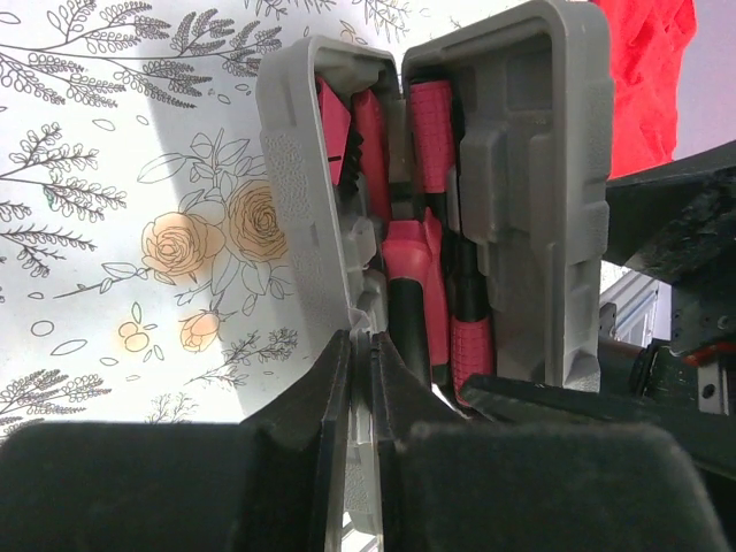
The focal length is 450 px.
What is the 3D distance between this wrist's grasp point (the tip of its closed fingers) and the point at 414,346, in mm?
47

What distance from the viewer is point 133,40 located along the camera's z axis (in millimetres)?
158

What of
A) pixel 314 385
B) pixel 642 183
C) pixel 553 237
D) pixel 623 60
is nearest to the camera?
pixel 314 385

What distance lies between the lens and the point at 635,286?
620 mm

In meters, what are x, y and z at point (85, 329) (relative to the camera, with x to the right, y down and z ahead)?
(-0.105, 0.018, 0.164)

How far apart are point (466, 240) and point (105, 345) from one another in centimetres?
15.0

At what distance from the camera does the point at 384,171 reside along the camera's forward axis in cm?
19.0

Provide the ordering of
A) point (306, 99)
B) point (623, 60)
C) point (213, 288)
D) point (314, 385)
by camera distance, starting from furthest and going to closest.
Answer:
point (623, 60)
point (213, 288)
point (306, 99)
point (314, 385)

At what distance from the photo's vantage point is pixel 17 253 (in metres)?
0.146

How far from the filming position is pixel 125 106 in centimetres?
16.0

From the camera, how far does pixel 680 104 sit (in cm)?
59.4

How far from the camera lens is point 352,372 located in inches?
4.59

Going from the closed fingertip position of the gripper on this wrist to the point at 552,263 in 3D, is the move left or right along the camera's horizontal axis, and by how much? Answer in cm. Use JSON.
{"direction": "right", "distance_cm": 6.4}

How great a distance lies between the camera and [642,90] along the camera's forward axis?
16.73 inches

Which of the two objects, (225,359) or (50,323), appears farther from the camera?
(225,359)

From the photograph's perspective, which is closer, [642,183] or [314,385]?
[314,385]

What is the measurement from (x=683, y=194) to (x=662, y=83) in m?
0.386

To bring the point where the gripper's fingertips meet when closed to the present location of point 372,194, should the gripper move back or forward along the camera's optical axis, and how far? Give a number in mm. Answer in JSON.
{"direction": "forward", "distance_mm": 41}

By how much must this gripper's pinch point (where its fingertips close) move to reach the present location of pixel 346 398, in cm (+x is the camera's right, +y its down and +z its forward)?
(-0.1, 0.7, -5.1)

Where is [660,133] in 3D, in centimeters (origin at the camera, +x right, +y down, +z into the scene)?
(30.7, -15.6, 46.7)

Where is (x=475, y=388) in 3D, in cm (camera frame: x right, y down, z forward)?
(3.4, 3.4, 14.3)

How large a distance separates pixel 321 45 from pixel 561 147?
7.7cm

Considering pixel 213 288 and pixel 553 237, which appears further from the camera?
pixel 213 288

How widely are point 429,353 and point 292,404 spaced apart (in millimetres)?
126

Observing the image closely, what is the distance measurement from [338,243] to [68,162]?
3.88 inches

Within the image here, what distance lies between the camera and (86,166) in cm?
15.5

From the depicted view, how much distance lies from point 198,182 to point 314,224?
7.2cm
